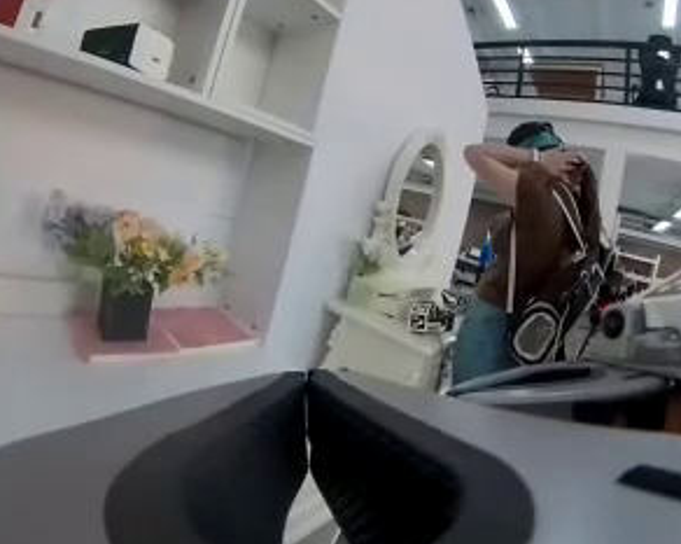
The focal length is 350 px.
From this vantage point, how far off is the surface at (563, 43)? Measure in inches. 139 inches.
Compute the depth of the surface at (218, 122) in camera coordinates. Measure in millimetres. 709 millimetres.
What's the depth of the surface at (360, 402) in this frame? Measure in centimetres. 9 centimetres.
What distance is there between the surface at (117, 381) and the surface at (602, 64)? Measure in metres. 5.36 metres.
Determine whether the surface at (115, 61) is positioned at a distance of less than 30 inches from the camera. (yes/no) Yes.
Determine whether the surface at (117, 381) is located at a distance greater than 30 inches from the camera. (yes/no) No.
